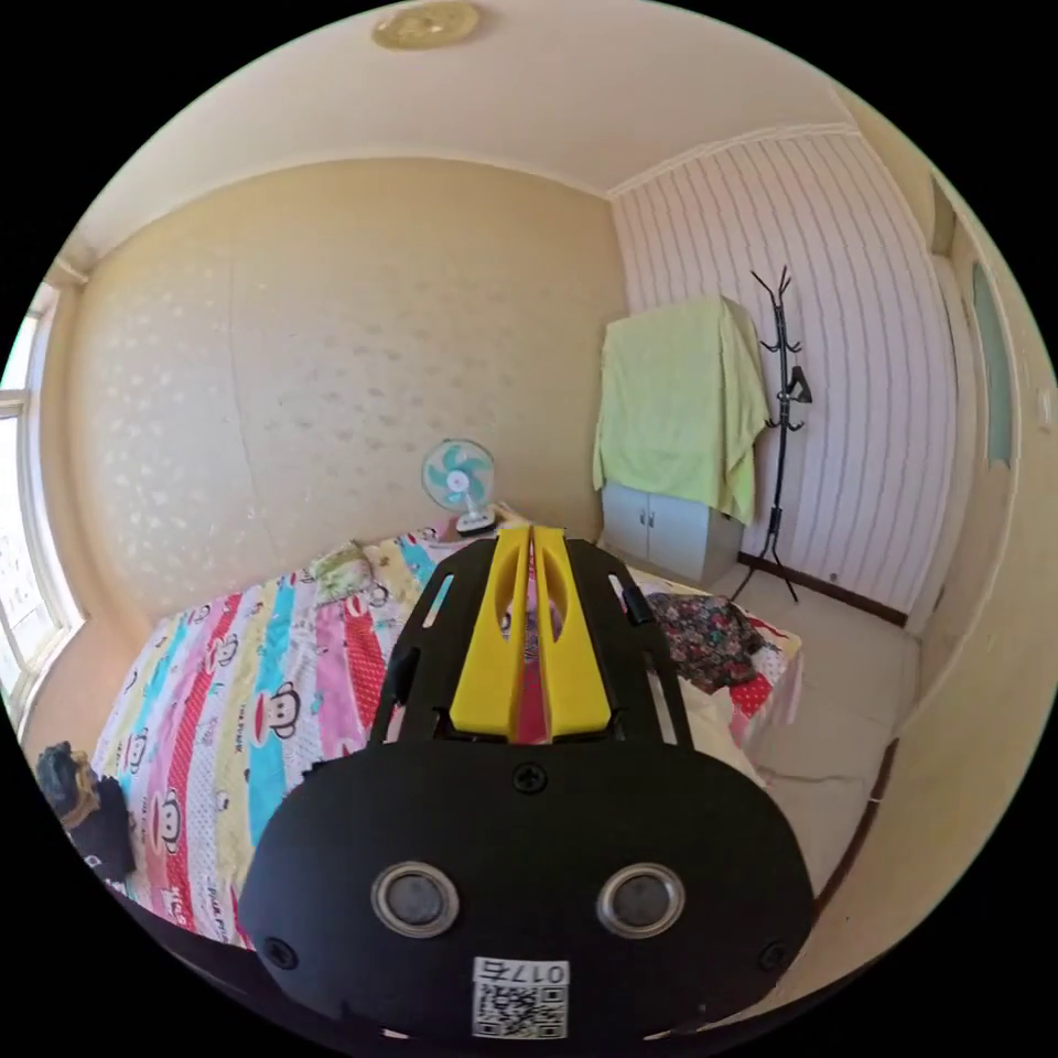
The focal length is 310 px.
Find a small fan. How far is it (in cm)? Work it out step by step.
Position in the image: (457, 481)
Edge pixels: (422, 484), (493, 484)
Apparent size = 493 - 422 = 71 px
Real size: about 29.8 cm
Depth = focal length * real size / apparent size = 310 * 29.8 / 71 = 130.1 cm
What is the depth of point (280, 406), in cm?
94.3
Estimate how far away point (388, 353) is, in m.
1.124
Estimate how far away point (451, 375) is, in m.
1.307
